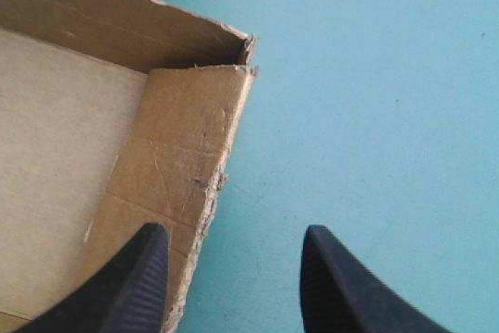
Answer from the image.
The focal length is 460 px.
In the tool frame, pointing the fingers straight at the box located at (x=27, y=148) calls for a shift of 0.133 meters left and 0.039 meters down.
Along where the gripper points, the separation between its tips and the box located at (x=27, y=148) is 0.172 meters.
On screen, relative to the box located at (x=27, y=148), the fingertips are lower.
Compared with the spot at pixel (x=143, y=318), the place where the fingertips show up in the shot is higher.
